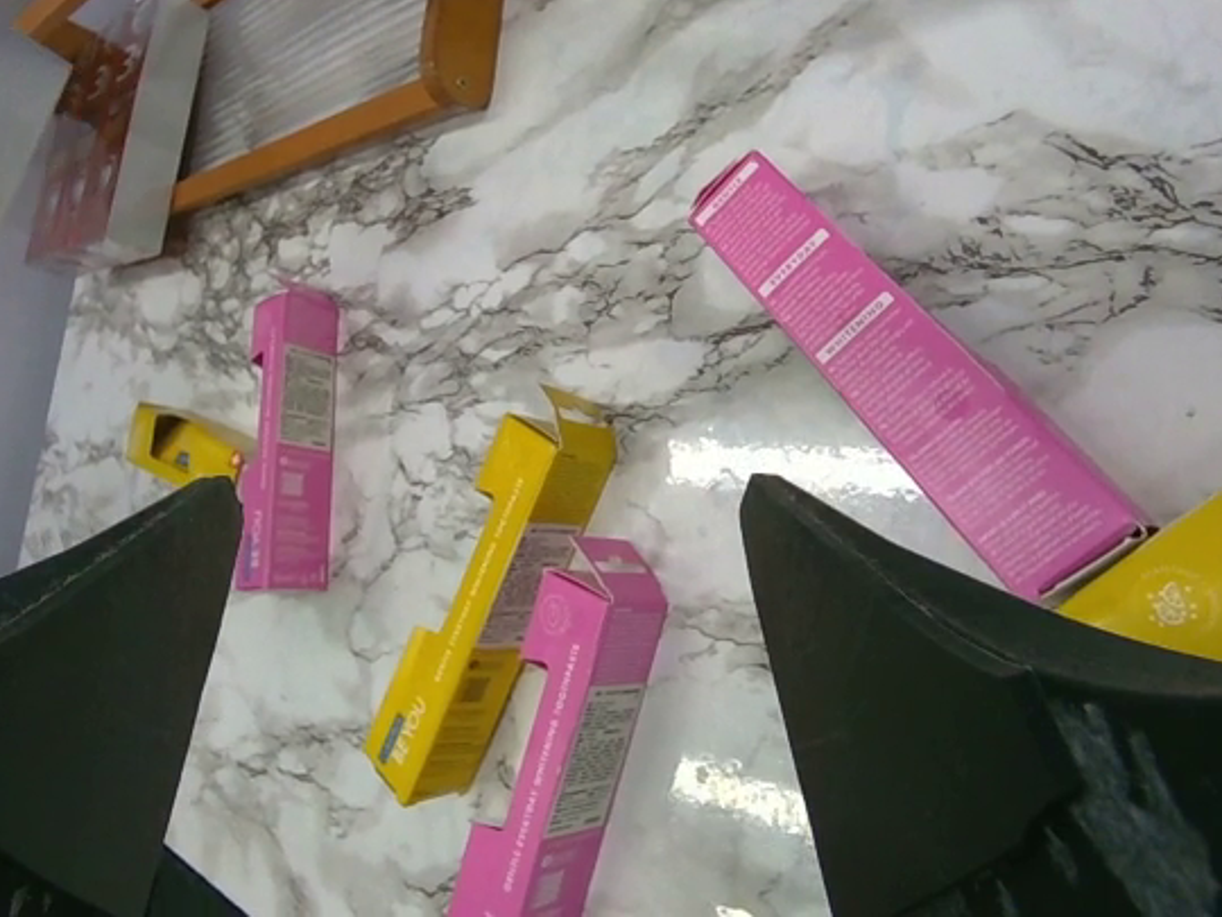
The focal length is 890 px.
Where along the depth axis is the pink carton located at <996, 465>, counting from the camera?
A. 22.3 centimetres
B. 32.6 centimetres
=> A
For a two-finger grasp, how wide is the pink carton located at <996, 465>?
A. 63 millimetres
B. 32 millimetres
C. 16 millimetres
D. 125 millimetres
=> B
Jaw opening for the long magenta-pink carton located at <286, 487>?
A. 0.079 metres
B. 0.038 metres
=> B
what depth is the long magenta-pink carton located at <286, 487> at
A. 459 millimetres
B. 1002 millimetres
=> A
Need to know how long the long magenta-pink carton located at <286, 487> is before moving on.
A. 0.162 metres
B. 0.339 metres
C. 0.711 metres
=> A
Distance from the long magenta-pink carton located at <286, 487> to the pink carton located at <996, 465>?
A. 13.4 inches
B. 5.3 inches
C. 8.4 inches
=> A
